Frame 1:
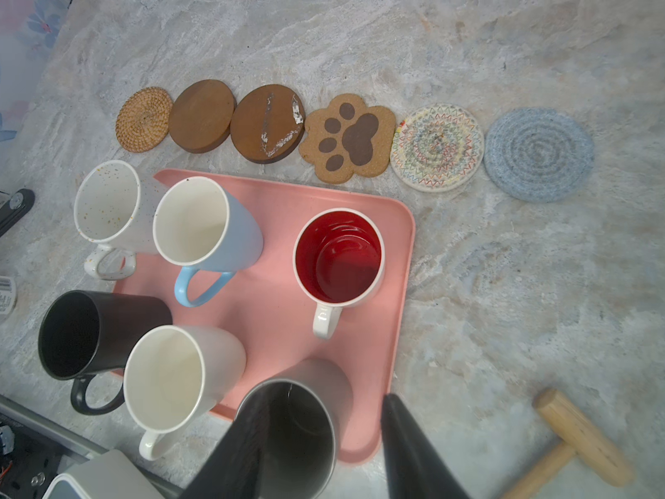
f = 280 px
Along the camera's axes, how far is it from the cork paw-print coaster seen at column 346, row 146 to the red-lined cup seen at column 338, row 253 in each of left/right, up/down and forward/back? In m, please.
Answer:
left by 0.012 metres, then down by 0.131 metres, then back by 0.037 metres
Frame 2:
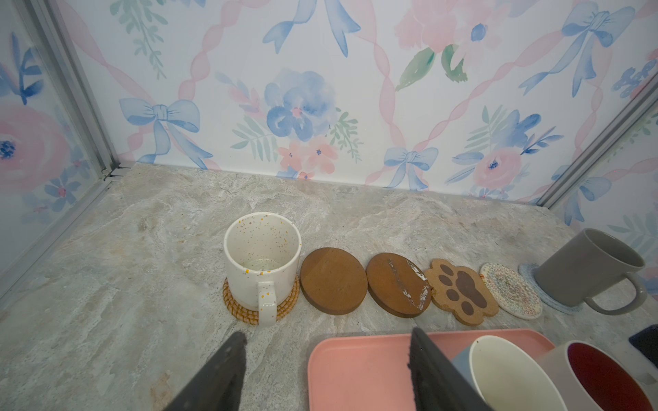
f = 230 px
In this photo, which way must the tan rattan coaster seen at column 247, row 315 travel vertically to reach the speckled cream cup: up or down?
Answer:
up
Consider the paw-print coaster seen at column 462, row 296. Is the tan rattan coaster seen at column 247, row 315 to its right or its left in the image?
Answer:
left
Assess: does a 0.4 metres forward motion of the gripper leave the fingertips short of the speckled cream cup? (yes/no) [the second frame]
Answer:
no
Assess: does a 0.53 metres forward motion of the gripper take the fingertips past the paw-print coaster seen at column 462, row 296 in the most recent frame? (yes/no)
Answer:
yes
